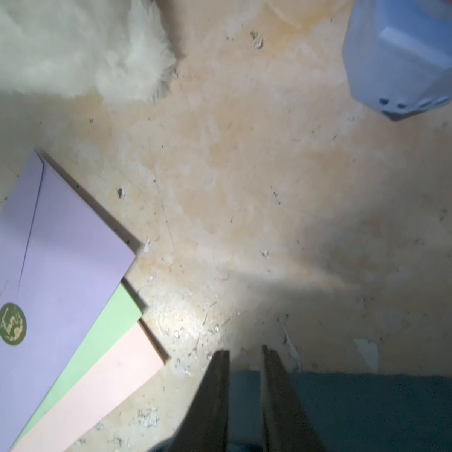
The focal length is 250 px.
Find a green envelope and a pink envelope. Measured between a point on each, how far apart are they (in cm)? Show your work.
Green envelope: at (98, 344), depth: about 17.9 cm
Pink envelope: at (106, 383), depth: about 17.9 cm
Gap in the image plane: about 2.7 cm
Depth gap = 17.9 - 17.9 = 0.0 cm
Distance = sqrt(gap in the image plane^2 + depth gap^2) = sqrt(2.7^2 + 0.0^2) = 2.7 cm
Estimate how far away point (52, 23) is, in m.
0.11
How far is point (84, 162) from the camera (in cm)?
17.8
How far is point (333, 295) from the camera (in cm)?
14.2
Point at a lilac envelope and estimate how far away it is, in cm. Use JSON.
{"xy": [32, 306], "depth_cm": 19.3}
